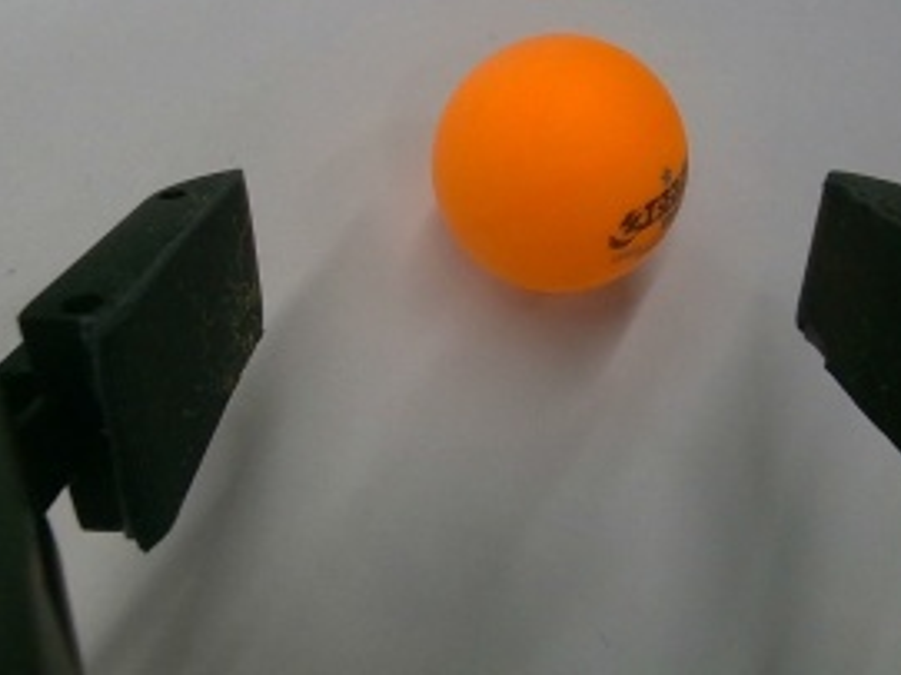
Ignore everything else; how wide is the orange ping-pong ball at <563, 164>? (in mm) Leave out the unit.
37
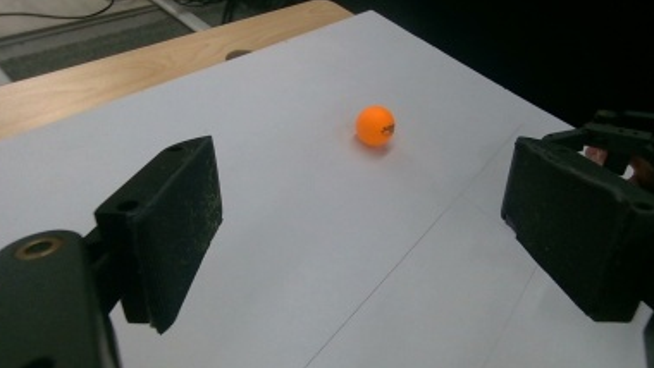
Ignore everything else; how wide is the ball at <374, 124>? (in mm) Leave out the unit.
39
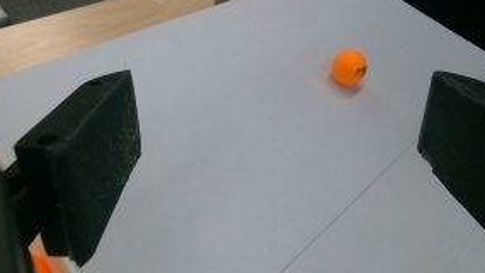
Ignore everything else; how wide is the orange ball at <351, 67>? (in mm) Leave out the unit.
37
